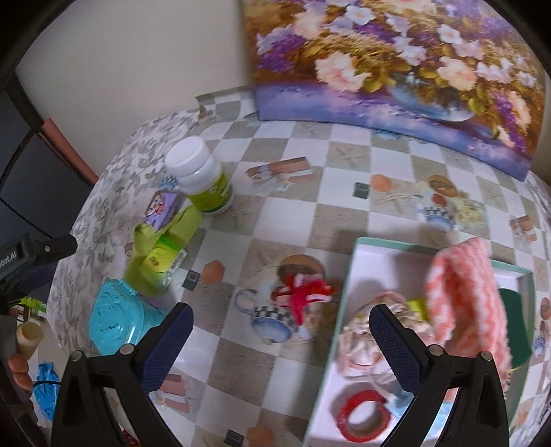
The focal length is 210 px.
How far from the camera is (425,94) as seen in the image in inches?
8.46

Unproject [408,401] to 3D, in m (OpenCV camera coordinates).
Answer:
(0.118, 0.145, 0.124)

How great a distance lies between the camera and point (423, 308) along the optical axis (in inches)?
6.22

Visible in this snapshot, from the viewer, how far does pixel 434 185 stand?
237 mm

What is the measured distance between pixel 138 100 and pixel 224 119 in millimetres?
401

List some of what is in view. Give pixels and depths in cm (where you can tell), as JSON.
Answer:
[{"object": "white tray", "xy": [344, 299], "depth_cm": 17.8}, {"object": "pink knitted cloth", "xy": [465, 299]}]

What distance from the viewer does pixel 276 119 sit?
35.1cm

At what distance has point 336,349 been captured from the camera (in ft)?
0.596

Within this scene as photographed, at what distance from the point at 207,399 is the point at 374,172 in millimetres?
359

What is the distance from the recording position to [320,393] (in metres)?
0.152

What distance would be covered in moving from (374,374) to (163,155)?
1.726 ft

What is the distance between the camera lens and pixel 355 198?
0.253 m

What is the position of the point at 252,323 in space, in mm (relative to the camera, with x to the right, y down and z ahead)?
(-28, 87, 213)

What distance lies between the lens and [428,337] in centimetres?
12.4

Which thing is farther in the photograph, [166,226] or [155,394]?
[166,226]

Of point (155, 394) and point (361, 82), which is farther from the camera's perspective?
point (361, 82)

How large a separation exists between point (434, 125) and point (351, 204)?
0.759 feet
